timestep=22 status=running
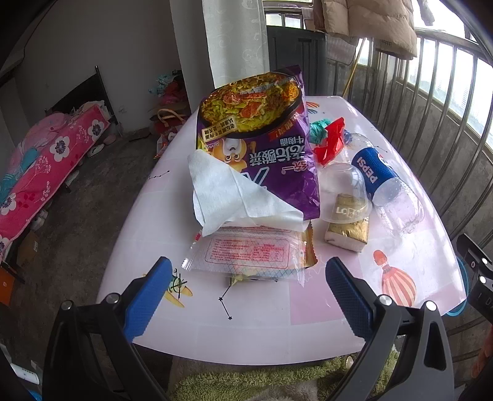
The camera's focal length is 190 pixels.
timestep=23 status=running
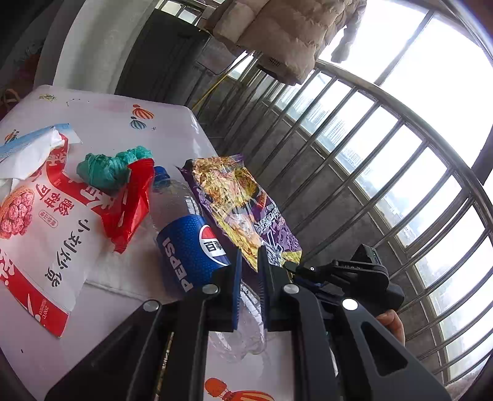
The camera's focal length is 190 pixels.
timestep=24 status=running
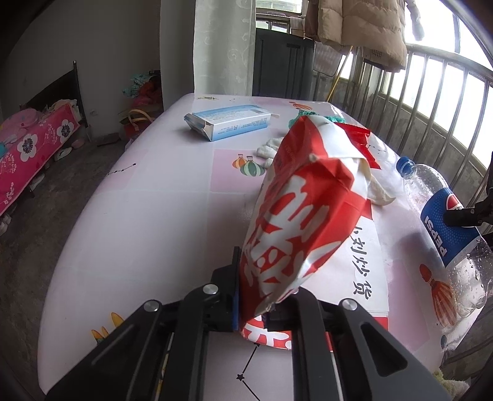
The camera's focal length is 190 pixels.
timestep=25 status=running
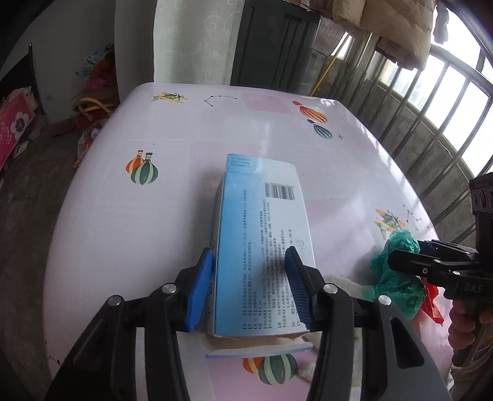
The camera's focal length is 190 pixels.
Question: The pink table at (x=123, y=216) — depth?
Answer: 14.4 centimetres.

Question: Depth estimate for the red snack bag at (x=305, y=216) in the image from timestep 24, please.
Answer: 6.1 centimetres.

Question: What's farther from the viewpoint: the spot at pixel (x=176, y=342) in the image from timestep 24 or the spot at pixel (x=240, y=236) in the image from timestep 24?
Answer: The spot at pixel (x=240, y=236) in the image from timestep 24.

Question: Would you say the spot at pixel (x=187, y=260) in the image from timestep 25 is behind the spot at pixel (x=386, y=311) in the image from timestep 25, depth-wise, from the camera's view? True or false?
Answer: True.

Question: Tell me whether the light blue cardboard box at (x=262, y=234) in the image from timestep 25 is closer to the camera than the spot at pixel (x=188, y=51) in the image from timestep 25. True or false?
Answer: True.

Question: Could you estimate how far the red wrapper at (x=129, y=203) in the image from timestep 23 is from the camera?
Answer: 15.8 centimetres.

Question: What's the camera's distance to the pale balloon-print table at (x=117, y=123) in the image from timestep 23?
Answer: 30.1 centimetres.

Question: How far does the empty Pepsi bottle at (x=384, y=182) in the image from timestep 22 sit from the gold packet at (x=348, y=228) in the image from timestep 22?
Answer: 9.2 centimetres.

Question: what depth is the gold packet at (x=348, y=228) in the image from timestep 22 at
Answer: 20.3 centimetres.

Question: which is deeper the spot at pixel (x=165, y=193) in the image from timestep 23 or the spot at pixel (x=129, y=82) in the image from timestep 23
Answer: The spot at pixel (x=129, y=82) in the image from timestep 23.

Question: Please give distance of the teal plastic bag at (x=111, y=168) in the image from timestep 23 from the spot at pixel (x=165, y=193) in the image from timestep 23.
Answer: 7.9 centimetres.

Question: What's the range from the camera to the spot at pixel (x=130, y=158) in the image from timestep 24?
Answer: 23.5 centimetres.

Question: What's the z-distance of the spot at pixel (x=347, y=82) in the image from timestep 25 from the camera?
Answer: 108.5 centimetres.

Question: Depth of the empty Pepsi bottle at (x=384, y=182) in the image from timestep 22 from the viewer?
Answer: 21.0 centimetres.

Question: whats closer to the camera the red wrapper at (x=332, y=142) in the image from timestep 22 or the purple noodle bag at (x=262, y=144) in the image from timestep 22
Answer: The purple noodle bag.

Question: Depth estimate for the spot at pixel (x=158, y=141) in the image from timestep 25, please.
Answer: 20.9 centimetres.

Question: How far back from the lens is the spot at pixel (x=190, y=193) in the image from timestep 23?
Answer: 20.3 centimetres.

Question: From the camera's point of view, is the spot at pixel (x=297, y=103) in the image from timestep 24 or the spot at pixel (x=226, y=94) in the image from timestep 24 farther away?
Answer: The spot at pixel (x=226, y=94) in the image from timestep 24.

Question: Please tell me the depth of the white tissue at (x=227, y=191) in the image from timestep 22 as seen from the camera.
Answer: 23.4 centimetres.

